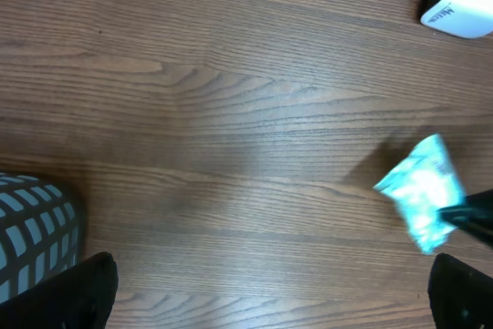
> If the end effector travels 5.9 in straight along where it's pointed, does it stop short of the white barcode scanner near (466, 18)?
Yep.
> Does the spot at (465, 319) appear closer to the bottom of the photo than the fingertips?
Yep.
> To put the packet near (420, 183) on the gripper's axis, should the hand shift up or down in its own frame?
In the gripper's own frame, the vertical direction toward the packet near (420, 183) is down.
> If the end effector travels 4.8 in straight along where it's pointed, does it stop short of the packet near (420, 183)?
Yep.
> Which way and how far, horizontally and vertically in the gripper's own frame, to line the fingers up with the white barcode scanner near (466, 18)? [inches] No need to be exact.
The sideways and vertical offset from the gripper's axis to the white barcode scanner near (466, 18) is 9 in right and 3 in up.
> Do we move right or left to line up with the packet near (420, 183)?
Horizontally, the packet near (420, 183) is offset from the gripper to the right.
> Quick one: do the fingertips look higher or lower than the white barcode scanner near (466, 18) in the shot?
In the shot, the fingertips appear lower than the white barcode scanner near (466, 18).
